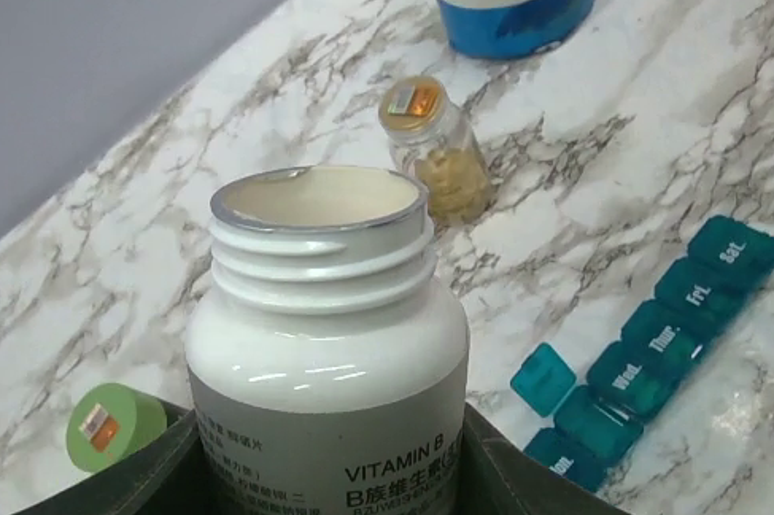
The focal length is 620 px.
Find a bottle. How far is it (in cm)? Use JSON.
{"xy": [329, 340], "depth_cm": 9.3}
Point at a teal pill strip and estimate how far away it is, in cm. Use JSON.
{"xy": [704, 290], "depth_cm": 31.4}
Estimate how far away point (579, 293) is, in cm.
36.5
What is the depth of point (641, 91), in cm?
39.5
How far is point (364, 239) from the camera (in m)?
0.088
